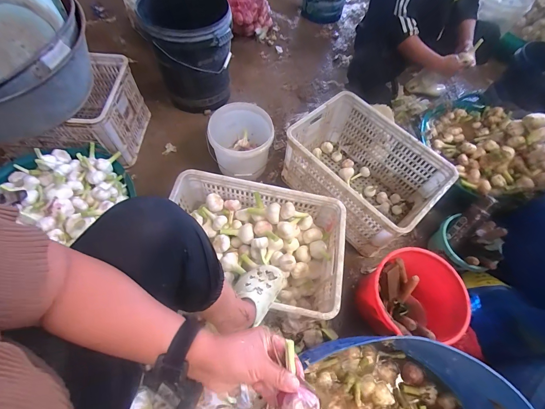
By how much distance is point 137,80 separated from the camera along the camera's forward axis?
1424 mm

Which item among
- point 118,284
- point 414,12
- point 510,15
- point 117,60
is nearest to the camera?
point 118,284

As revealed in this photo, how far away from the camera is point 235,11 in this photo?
146.6 centimetres

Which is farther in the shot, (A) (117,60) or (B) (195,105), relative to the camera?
(B) (195,105)

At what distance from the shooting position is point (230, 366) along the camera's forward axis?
0.315 m

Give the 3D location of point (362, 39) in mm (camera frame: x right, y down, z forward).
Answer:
(412, -755, 1264)

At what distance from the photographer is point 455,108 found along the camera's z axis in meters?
1.307

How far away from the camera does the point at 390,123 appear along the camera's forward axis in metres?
1.062

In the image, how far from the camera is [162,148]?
129.1 cm

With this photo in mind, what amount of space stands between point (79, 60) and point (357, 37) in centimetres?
115.9

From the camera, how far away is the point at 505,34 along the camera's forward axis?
1.469 meters

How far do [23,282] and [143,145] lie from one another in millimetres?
1170

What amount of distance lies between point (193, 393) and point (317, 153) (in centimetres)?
110.3

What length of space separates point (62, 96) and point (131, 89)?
360 millimetres

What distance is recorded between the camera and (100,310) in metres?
0.308

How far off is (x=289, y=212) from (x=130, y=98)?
86.8cm

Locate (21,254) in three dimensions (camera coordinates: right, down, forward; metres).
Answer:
(-0.238, 0.047, 0.264)

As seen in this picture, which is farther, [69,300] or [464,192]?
[464,192]

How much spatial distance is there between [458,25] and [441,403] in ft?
4.474

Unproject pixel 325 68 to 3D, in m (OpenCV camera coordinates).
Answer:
(0.310, -0.797, 1.624)

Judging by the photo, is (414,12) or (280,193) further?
(414,12)

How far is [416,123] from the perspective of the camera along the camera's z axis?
4.449 ft

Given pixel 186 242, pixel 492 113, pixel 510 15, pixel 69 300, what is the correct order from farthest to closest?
pixel 510 15
pixel 492 113
pixel 186 242
pixel 69 300
